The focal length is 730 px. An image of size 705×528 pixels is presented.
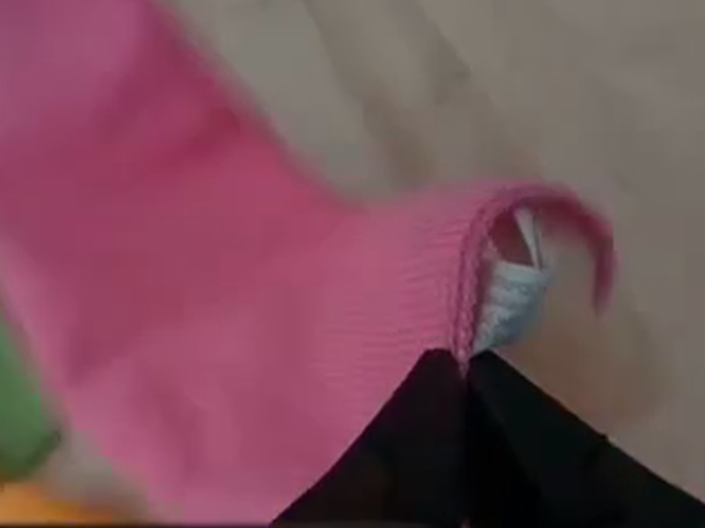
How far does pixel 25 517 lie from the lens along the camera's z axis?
1.007 feet

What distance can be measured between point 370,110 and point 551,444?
276 mm

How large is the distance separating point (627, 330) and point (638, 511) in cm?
22.7

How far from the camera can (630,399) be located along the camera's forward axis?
265mm

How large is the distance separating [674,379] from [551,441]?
0.213 metres

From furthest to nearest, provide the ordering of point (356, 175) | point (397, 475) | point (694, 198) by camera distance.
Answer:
point (356, 175) → point (694, 198) → point (397, 475)

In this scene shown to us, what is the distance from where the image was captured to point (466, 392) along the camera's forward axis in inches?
3.52

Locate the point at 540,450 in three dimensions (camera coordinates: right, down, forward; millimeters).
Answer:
(19, 19, 72)

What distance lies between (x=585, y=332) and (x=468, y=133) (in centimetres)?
10.0

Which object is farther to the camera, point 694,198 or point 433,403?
point 694,198

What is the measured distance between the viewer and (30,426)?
35.6 centimetres

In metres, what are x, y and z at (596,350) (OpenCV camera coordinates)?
(0.094, 0.033, 0.273)

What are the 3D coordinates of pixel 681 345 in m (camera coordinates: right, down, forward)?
(0.123, 0.031, 0.262)

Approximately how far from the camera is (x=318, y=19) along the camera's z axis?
0.355 m

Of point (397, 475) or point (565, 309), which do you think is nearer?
point (397, 475)

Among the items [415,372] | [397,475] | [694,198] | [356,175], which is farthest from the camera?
[356,175]

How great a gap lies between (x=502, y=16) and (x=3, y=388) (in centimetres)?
29.5

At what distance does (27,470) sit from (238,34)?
237 millimetres

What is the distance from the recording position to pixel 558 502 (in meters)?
0.062

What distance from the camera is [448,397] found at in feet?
0.285

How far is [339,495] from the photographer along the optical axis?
0.064 m

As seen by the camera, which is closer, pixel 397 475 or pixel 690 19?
pixel 397 475

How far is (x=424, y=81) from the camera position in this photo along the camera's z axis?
12.87 inches
